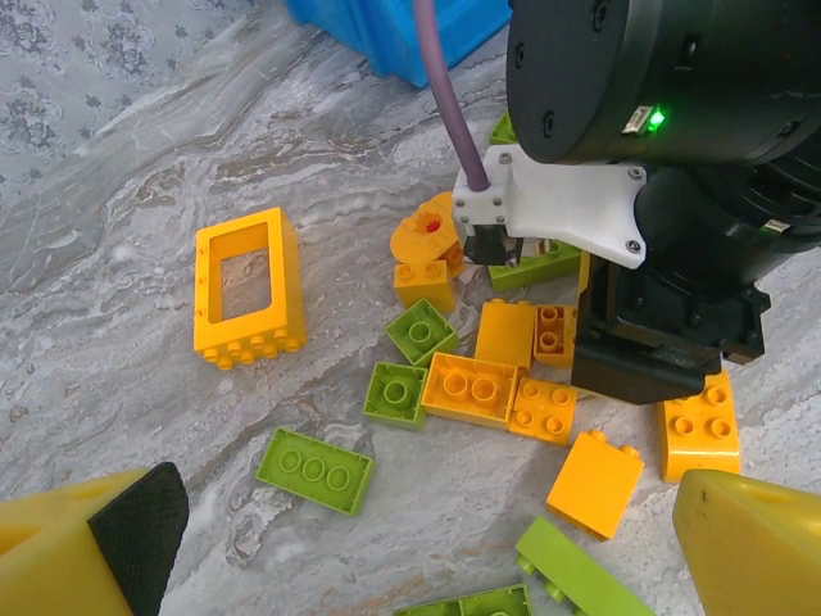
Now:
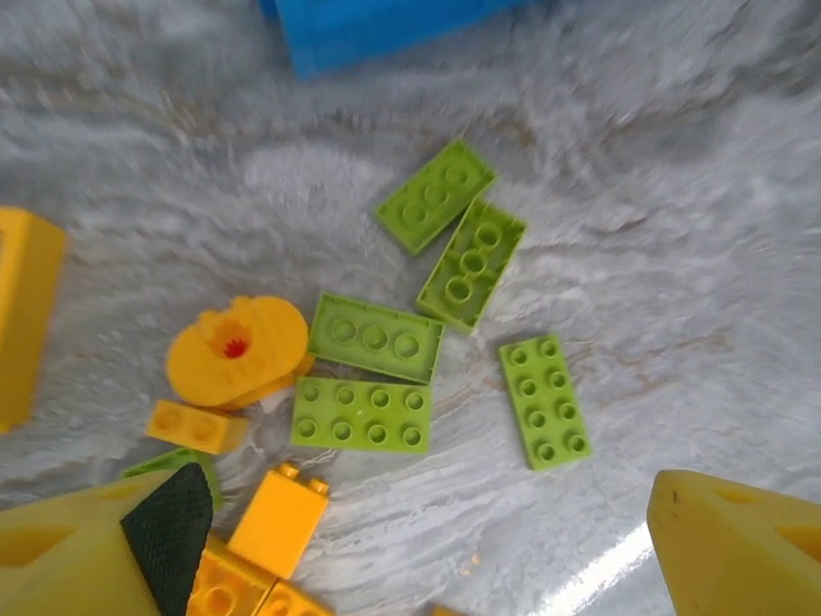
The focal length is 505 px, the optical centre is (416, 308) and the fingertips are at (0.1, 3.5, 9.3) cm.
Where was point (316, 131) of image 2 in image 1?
[430, 119]
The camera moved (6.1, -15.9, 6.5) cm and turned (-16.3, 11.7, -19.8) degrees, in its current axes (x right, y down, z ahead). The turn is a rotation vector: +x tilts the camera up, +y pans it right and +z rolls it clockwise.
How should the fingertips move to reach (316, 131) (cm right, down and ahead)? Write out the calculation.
In image 1: (430, 119)
Lens distortion: small
With the camera's turn undone = (430, 119) rotated by (16.3, -11.7, 19.8) degrees = (423, -67)
Parallax in y = -67 - 131 = -198 px
Pixels from centre = -67 - 308 = -375 px
Depth = (focal length * move down - pixels from centre * move ahead) / parallax = (505 * (-15.9) - (-375) * 6.5) / (-198) = (-8029.5 - (-2437.5)) / (-198) = -5592 / (-198) = 28.2 cm
Right of the camera = (x - centre x) * depth / focal length = (316 - 416) * 28.2 / 505 = -5.6 cm
Down from the camera = (y - centre y) * depth / focal length = (131 - 308) * 28.2 / 505 = -9.9 cm
Offset = (right, down, depth) - fingertips = (-5.6, -9.9, 28.2) - (0.1, 3.5, 9.3) = (-5.7, -13.4, 18.9) cm
Between the fingers? no
